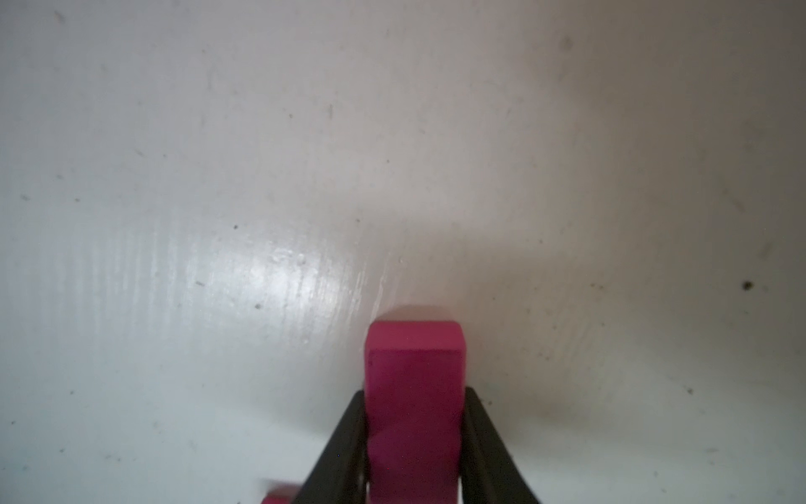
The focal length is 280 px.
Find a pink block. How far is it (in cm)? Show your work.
Position in the image: (412, 352)
Edge pixels: (366, 412), (461, 412)
Apparent size = 461 - 366 = 95 px
Real size ~ 2.7 cm
Depth = focal length * real size / apparent size = 280 * 2.7 / 95 = 8.0 cm
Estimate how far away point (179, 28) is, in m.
0.075
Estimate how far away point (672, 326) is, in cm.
10.0
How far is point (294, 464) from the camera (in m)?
0.106
